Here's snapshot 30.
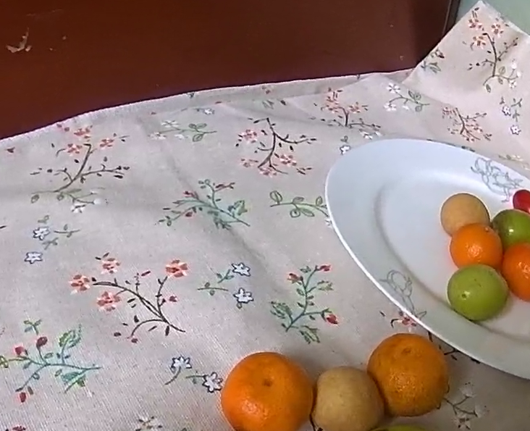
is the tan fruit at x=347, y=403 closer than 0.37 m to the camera yes
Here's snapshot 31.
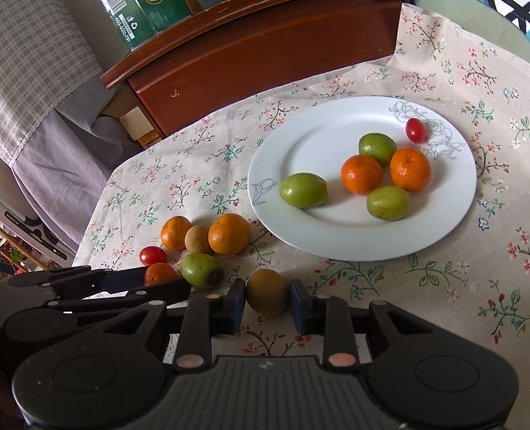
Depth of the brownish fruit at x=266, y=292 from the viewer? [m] roughly 0.134 m
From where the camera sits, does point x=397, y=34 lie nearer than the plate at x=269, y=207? no
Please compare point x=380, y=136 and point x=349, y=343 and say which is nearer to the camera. point x=349, y=343
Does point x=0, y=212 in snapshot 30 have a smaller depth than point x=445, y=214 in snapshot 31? no
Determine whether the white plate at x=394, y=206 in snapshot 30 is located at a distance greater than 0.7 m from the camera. no
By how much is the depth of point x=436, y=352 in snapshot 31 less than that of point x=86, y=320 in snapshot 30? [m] 0.171 m
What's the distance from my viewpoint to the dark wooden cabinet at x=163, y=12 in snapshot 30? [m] roughly 0.335 m
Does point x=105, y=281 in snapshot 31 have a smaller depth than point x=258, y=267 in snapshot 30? yes
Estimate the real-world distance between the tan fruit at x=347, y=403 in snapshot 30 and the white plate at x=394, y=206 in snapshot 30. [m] roughly 0.161 m
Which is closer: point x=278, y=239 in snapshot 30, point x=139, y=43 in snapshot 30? point x=278, y=239 in snapshot 30
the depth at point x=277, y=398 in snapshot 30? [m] roughly 0.179 m
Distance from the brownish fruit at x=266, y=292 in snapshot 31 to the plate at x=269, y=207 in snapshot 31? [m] roughly 0.089 m
